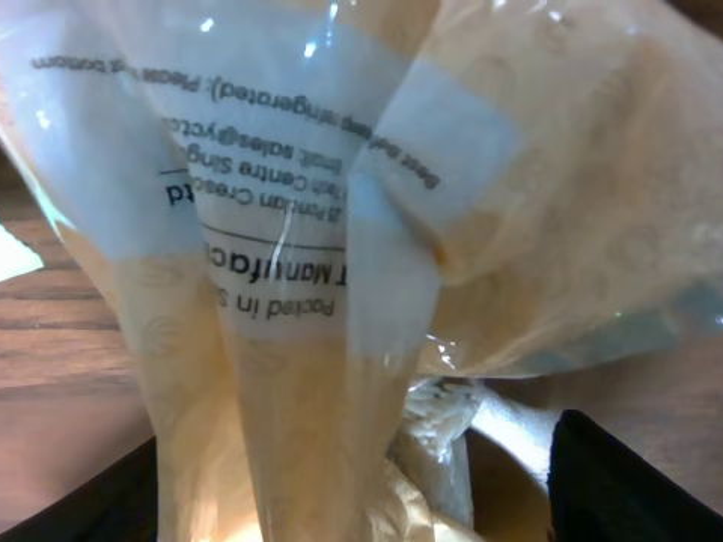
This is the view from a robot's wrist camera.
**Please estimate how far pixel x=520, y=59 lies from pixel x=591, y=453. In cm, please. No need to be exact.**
approximately 5 cm

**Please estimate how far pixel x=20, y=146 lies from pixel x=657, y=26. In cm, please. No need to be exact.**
approximately 7 cm

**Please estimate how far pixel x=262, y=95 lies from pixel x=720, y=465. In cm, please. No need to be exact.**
approximately 12 cm

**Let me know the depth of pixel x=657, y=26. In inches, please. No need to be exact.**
approximately 2 in

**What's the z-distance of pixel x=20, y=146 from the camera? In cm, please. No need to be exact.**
approximately 6 cm

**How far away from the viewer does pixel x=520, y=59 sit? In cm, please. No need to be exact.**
approximately 5 cm

